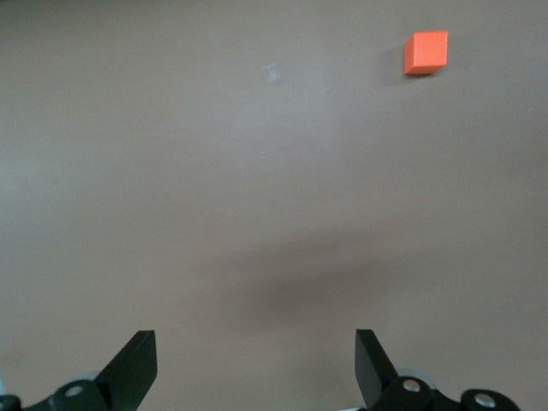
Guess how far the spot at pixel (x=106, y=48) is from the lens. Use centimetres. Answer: 58.2 centimetres, roughly.
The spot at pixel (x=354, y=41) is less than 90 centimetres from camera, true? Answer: yes
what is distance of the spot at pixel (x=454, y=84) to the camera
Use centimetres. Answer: Roughly 54.6 centimetres from the viewpoint.
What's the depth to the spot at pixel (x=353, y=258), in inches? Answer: 23.7 inches from the camera.
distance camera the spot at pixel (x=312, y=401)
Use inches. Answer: It's roughly 25.6 inches from the lens.
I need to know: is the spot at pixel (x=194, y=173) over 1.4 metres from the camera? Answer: no
